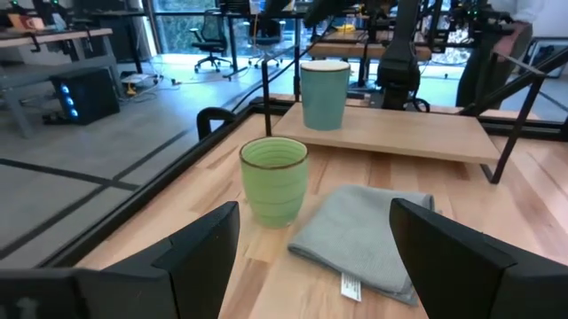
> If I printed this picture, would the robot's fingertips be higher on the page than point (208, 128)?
No
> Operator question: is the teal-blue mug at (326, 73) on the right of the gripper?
Yes
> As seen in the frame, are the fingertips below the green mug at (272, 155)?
Yes
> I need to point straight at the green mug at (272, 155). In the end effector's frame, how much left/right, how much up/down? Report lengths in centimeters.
Left by 3.0 cm, then down by 7.0 cm
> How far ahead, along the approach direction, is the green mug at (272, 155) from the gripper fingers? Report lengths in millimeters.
Approximately 276 mm
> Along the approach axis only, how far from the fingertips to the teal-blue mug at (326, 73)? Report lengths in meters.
Approximately 0.424 m
